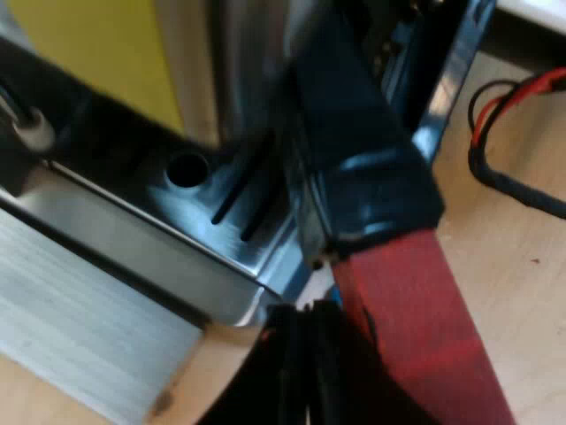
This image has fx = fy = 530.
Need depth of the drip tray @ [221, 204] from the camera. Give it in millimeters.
247 mm
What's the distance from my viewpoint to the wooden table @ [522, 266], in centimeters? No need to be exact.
32 cm
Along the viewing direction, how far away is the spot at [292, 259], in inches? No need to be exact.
10 in
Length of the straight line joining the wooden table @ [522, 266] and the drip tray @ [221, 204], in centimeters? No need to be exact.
18 cm
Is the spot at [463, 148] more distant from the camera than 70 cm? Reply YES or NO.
NO
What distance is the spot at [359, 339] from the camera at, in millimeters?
96 mm
